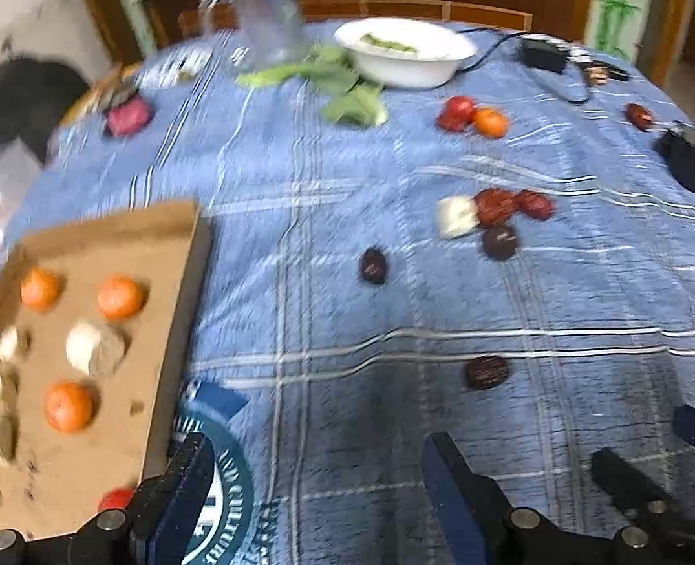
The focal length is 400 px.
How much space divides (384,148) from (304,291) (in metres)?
0.160

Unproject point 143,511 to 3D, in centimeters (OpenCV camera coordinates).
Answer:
(-4.6, 5.1, 7.0)

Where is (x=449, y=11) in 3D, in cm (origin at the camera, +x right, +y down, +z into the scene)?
(25.0, -64.9, 76.4)

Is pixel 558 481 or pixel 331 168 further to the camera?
pixel 331 168

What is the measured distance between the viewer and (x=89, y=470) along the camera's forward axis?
0.184 m

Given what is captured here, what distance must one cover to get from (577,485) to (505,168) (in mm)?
246

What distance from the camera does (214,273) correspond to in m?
0.269

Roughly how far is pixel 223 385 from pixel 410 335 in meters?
0.114

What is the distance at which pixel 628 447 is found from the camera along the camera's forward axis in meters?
0.176

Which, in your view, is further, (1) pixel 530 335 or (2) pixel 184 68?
(2) pixel 184 68

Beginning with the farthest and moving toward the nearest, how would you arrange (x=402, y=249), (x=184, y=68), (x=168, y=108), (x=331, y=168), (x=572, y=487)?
1. (x=184, y=68)
2. (x=168, y=108)
3. (x=331, y=168)
4. (x=402, y=249)
5. (x=572, y=487)

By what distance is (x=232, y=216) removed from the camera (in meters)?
0.303

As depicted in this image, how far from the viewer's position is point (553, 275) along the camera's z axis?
249 mm

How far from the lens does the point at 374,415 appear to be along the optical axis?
0.203 metres

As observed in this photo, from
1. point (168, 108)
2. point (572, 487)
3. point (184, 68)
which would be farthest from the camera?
point (184, 68)

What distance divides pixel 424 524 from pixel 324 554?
0.170 feet

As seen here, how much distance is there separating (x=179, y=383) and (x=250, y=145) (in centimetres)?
23.1

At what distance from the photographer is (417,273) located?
0.255 metres

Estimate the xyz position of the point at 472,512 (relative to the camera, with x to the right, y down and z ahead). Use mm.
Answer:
(27, 46, 69)

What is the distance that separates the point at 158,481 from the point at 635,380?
0.262 meters

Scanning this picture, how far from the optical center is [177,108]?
436 millimetres

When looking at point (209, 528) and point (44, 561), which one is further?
point (209, 528)

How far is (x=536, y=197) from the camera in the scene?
10.86 inches
